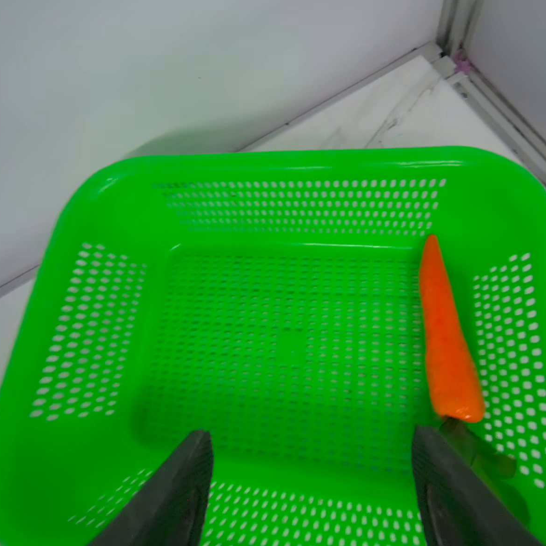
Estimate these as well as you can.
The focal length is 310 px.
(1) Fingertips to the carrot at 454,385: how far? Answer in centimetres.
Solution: 18.1 centimetres
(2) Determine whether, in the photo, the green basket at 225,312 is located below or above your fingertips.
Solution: above
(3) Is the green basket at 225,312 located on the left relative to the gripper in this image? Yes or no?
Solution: yes
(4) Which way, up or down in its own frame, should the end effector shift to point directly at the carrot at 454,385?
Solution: down
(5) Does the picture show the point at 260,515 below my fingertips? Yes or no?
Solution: yes
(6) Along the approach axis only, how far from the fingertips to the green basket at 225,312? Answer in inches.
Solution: 7.8 inches
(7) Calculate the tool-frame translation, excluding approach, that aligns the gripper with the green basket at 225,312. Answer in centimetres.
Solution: left 7.9 centimetres and down 9.3 centimetres
